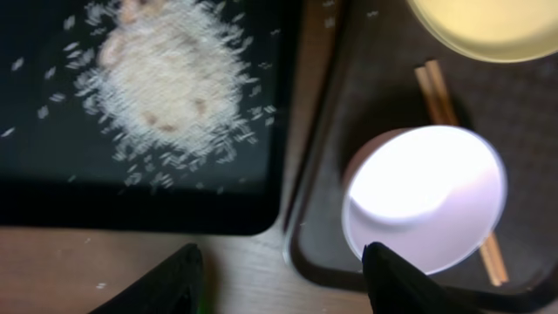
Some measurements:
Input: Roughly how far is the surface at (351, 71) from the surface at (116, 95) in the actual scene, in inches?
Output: approx. 7.0 inches
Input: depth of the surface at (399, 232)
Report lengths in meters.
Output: approx. 0.259 meters
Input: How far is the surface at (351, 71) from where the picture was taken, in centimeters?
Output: approx. 21.7 centimeters
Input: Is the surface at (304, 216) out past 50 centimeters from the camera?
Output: no
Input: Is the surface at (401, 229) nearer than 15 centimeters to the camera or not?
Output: no
